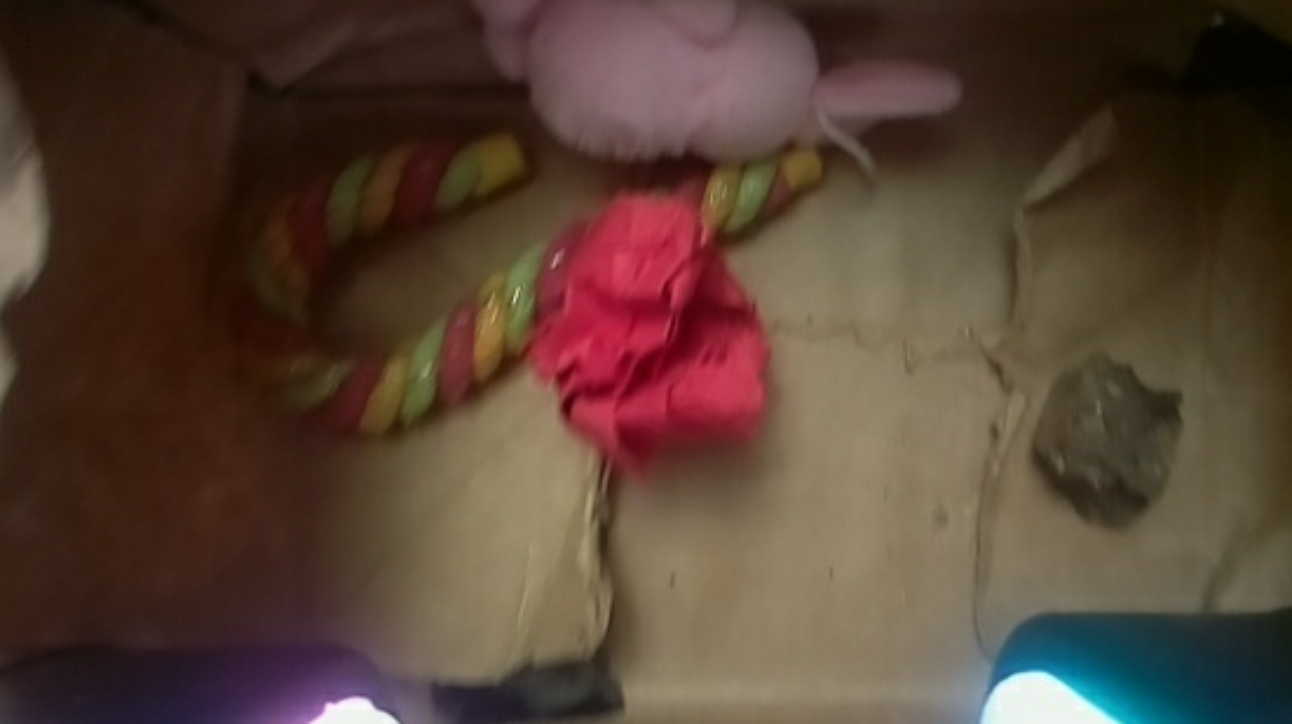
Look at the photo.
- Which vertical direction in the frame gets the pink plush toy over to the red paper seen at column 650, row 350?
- Down.
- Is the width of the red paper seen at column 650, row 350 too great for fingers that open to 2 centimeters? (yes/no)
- Yes.
